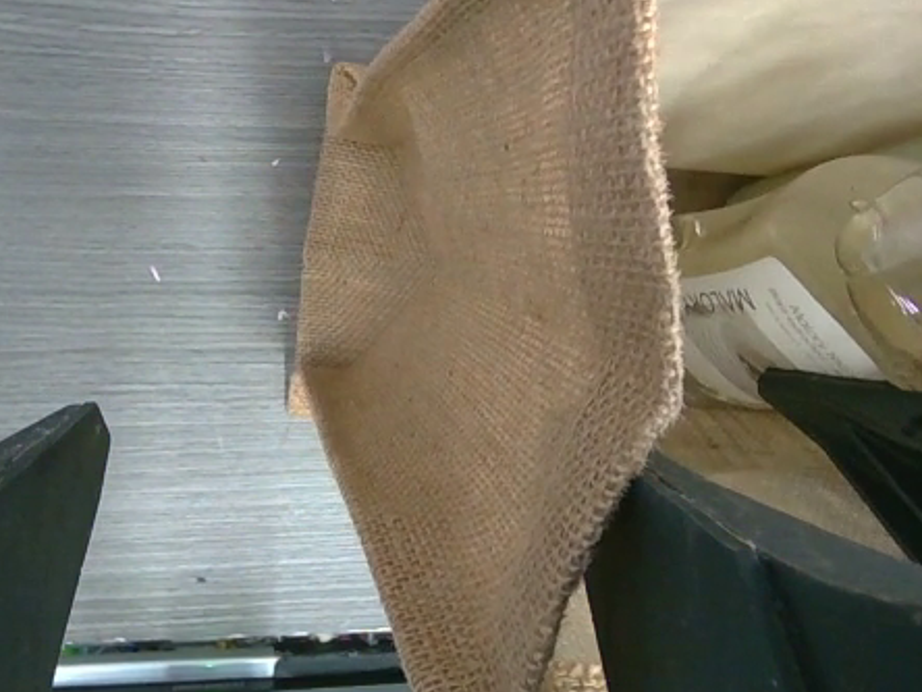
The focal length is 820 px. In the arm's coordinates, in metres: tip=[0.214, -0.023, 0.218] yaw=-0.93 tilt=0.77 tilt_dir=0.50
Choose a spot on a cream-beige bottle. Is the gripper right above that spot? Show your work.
Cream-beige bottle: at (869, 267)
Going straight down, the gripper lands at: (273, 312)
Offset right in the picture ≈ 0.163 m
Offset up in the picture ≈ 0.027 m
Picture right, in the arm's axes = (cos(yaw), sin(yaw)) = (cos(-0.93), sin(-0.93)) = (0.598, -0.802)
Picture up, in the arm's axes = (-sin(yaw), cos(yaw)) = (0.802, 0.598)
Move = offset right · picture right + offset up · picture up = 0.163 · (0.598, -0.802) + 0.027 · (0.802, 0.598) = (0.119, -0.115) m
New position = tip + move = (0.214, -0.023) + (0.119, -0.115) = (0.333, -0.138) m
Distance to move = √(0.119² + (-0.115)²) = 0.165 m
Lined up (within 0.02 m)? 0.165 ≥ 0.02, so no
